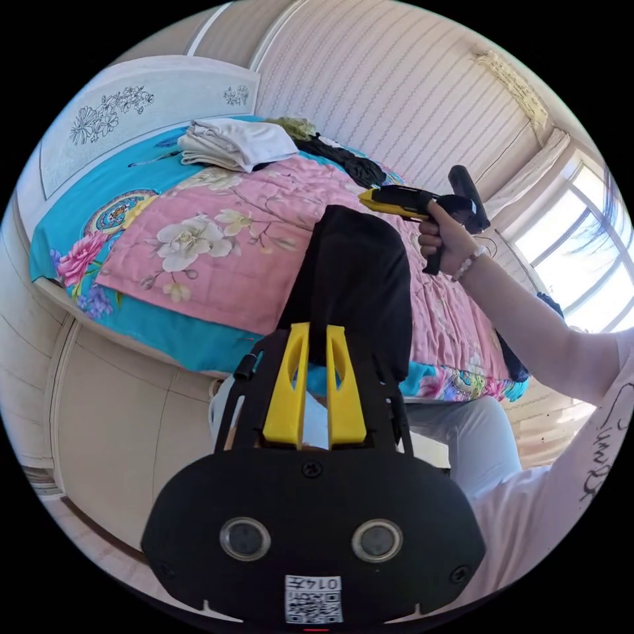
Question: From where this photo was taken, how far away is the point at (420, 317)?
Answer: 0.389 m

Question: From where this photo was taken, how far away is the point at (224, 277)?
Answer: 0.244 m

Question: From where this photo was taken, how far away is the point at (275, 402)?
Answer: 0.071 m

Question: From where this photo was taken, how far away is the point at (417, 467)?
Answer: 0.043 m

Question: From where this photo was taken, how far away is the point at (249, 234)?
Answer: 0.288 m

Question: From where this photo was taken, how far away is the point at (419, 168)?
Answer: 1.375 m

